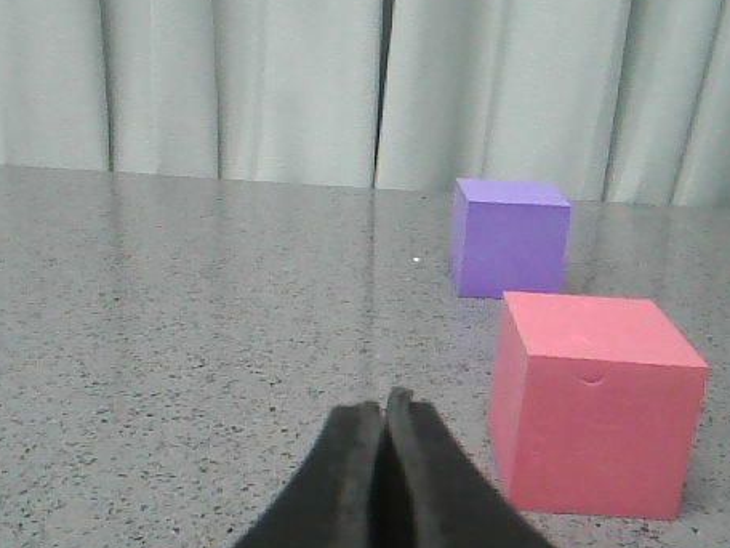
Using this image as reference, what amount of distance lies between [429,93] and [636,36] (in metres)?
0.188

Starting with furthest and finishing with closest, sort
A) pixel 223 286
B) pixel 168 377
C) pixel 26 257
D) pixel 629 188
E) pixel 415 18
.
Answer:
pixel 629 188 → pixel 415 18 → pixel 26 257 → pixel 223 286 → pixel 168 377

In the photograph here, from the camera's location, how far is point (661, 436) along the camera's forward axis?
262 mm

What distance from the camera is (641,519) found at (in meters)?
0.272

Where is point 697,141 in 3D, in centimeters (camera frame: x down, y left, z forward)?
(-12.0, -30.1, 71.0)

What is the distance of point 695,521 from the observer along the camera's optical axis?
273mm

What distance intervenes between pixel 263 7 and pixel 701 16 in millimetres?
377

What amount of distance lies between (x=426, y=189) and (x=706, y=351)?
358mm

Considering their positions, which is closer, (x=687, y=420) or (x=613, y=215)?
(x=687, y=420)

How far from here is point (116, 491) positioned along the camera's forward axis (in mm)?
274

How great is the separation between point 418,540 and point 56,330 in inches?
13.78

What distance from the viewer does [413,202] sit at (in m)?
0.686

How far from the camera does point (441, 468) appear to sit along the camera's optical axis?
96mm

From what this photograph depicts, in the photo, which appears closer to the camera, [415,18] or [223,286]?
[223,286]

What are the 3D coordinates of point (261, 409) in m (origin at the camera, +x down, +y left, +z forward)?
(0.057, 0.043, 0.331)

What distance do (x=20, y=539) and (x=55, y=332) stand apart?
0.524ft

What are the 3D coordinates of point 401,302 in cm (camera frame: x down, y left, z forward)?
(1.6, -2.1, 45.6)

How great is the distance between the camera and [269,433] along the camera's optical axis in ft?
1.029

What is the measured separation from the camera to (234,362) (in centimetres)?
37.0

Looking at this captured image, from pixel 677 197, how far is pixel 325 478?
0.709 metres

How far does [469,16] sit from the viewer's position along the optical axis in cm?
68.2

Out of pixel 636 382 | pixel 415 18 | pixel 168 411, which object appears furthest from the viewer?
pixel 415 18

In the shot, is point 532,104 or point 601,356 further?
point 532,104
